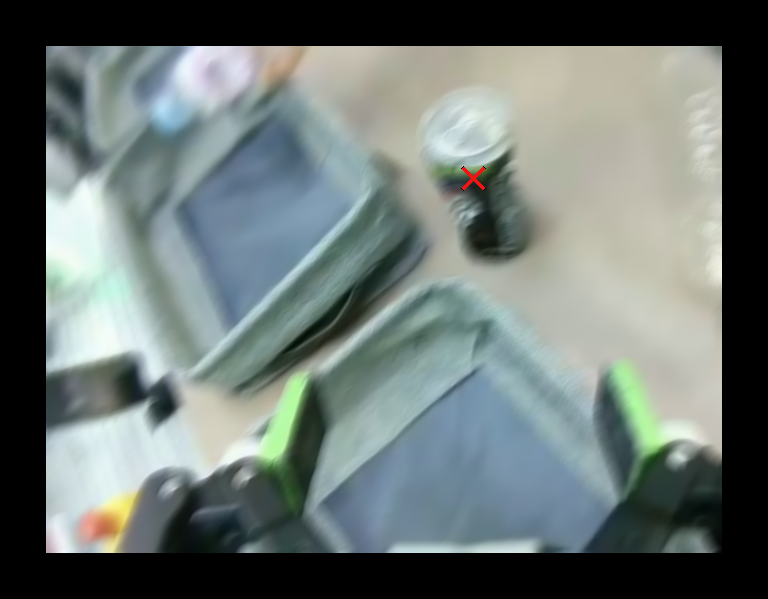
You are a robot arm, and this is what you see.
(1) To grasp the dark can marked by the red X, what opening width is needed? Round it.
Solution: approximately 5 cm
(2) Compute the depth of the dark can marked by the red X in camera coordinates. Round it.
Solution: approximately 31 cm
